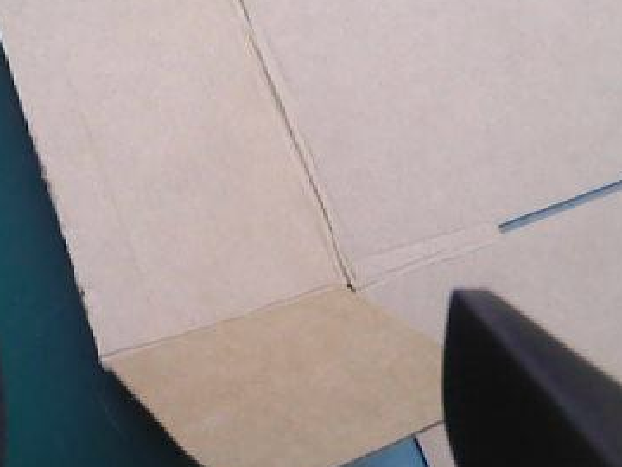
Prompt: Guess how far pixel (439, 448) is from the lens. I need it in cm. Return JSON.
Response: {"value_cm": 31.1}

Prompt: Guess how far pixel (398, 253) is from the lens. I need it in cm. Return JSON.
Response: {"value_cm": 32.5}

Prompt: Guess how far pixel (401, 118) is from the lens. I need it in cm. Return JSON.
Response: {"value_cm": 33.9}

